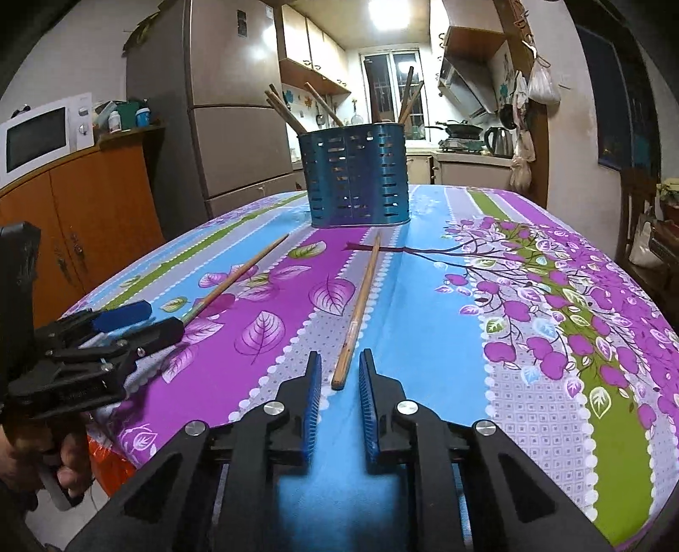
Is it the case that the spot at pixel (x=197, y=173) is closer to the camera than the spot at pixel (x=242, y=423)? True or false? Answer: false
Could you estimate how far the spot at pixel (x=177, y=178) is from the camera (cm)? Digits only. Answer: 80.3
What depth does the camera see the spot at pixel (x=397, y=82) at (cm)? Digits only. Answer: 254.2
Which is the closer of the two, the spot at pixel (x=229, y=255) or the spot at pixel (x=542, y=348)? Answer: spot at pixel (x=542, y=348)
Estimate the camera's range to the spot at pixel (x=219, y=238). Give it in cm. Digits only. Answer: 41.5
